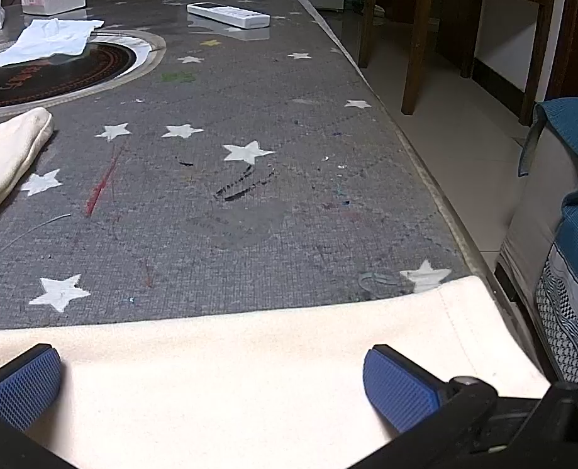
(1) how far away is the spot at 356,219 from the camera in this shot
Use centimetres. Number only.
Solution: 23.7
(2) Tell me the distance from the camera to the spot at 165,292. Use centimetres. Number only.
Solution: 18.4
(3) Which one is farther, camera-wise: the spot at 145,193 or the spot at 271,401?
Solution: spot at 145,193
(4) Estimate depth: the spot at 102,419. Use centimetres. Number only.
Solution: 12.8
